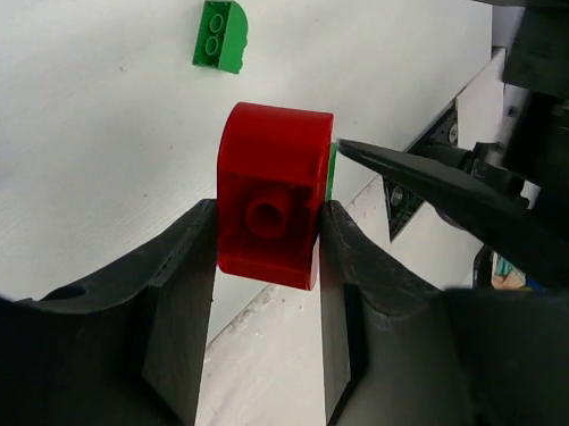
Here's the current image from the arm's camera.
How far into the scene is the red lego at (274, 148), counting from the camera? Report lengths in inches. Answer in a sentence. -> Measured from the camera, the red lego at (274, 148) is 5.1 inches away.
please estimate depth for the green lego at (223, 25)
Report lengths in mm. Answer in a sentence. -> The distance from the camera to the green lego at (223, 25) is 305 millimetres.
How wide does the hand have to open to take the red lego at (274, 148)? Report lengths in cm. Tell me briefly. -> In reality, the red lego at (274, 148) is 3.3 centimetres wide.
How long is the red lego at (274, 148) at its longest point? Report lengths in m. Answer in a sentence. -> Measured along its longest side, the red lego at (274, 148) is about 0.055 metres.
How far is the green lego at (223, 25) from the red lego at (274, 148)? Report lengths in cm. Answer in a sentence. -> The estimated distance from the red lego at (274, 148) to the green lego at (223, 25) is 19.9 centimetres.
